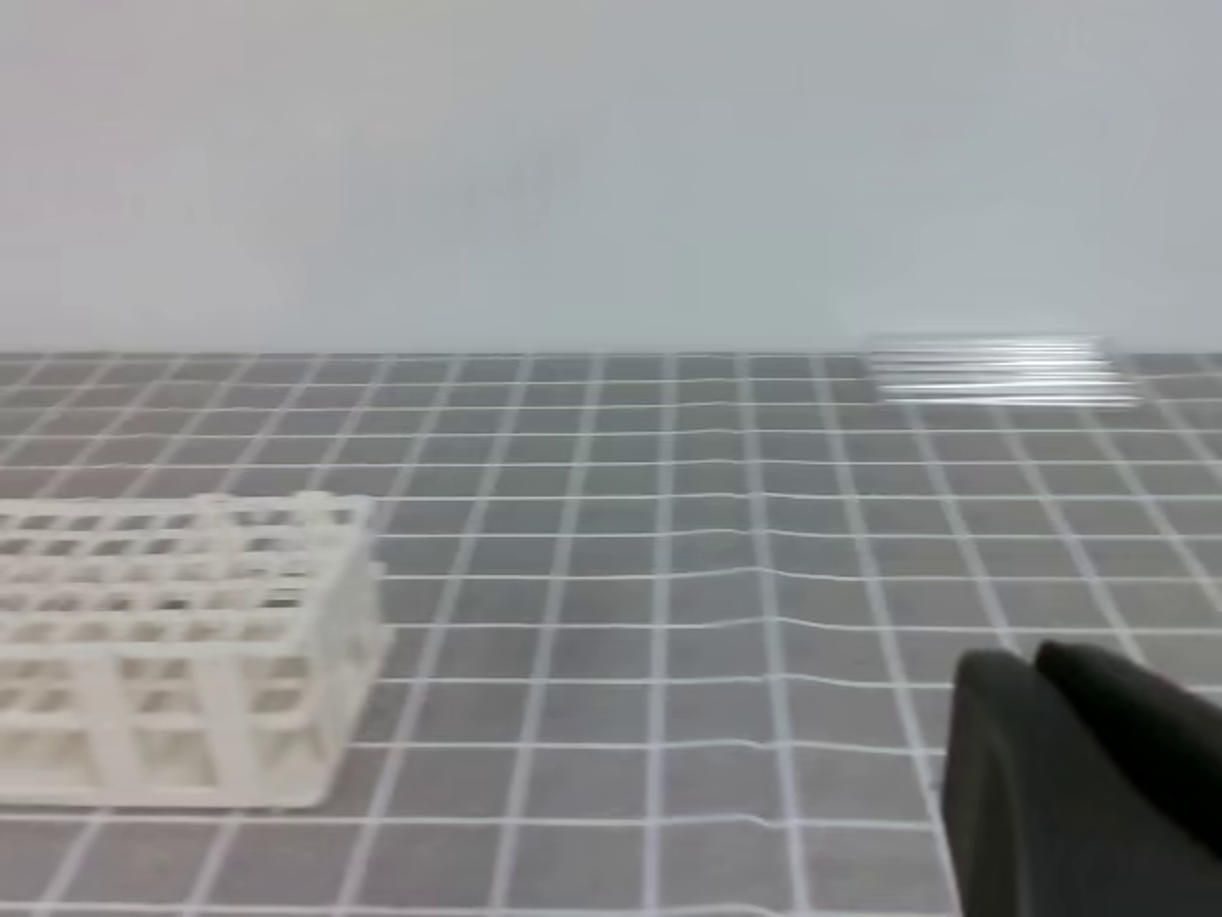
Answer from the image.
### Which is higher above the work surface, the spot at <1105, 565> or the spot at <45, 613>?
the spot at <45, 613>

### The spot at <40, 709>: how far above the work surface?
~3.5 centimeters

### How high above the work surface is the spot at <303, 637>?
~6.4 centimeters

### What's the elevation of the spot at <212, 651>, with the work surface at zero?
~6.8 centimeters

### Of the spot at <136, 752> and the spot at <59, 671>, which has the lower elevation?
the spot at <136, 752>

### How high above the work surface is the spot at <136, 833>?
~0.0 centimeters

